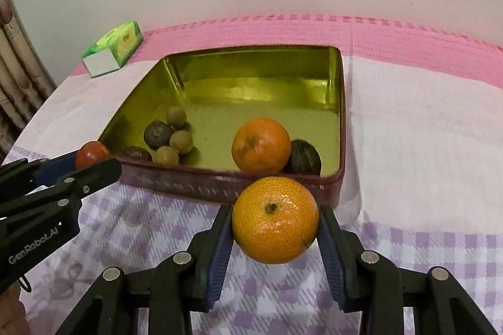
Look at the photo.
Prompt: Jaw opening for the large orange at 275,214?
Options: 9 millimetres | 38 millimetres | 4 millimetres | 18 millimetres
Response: 38 millimetres

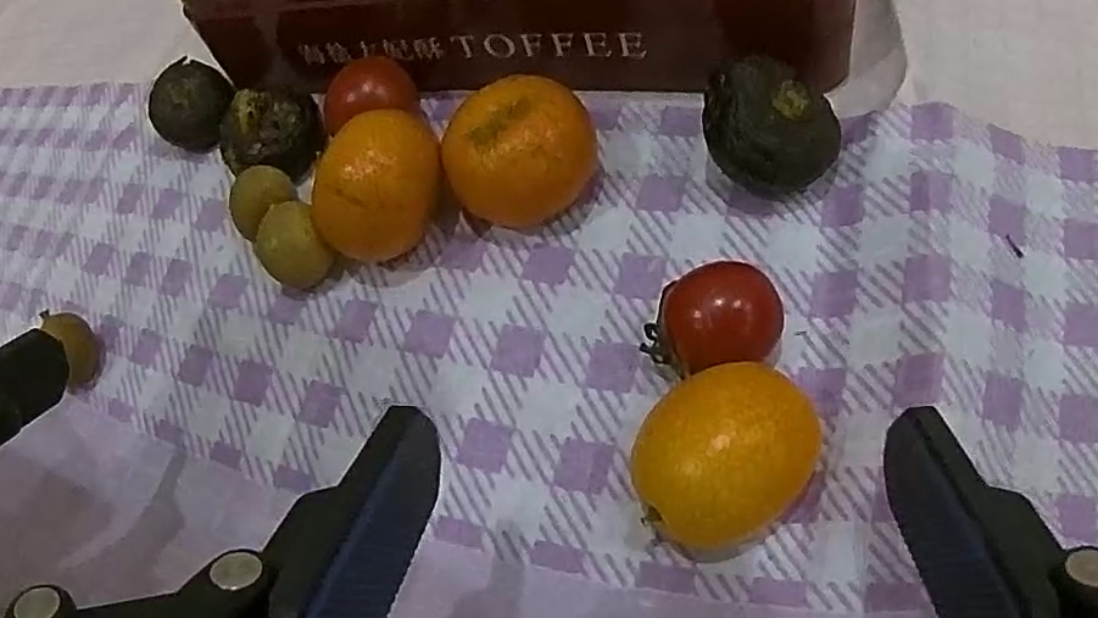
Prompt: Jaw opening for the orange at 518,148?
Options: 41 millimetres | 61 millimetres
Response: 41 millimetres

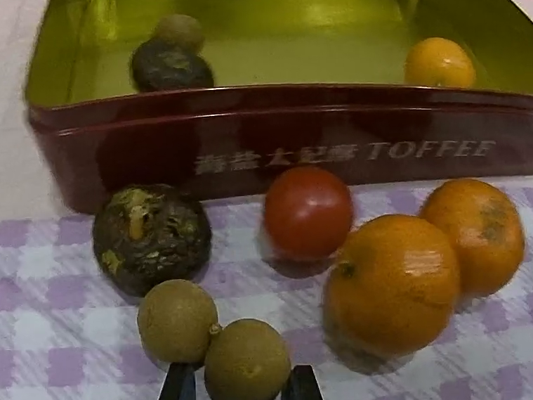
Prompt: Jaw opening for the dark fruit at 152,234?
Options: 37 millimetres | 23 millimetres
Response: 37 millimetres

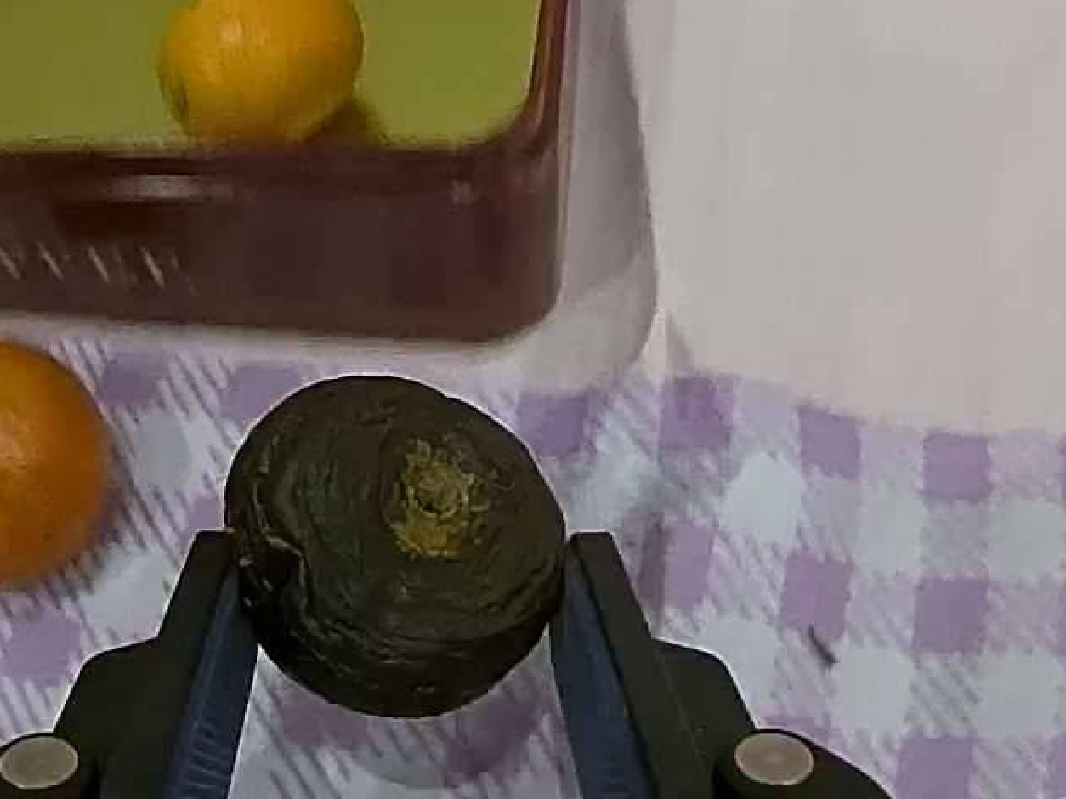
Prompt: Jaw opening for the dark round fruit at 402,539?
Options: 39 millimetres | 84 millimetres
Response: 39 millimetres

